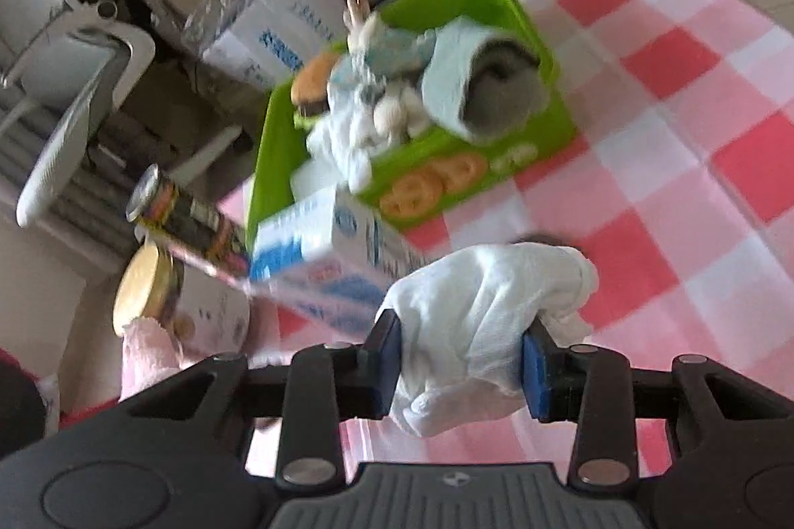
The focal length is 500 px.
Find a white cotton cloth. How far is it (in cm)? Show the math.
Location: (464, 309)
Endpoints: (485, 245), (500, 417)
Size in pixels = √((500 − 485)² + (417 − 245)²) = 173 px
Actual size ≈ 4.9 cm
Distance from the camera = focal length × actual size ÷ size in pixels = 500 × 4.9 ÷ 173 = 14.2 cm
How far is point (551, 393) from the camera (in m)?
0.093
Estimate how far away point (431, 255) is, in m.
0.333
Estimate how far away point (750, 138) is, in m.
0.247
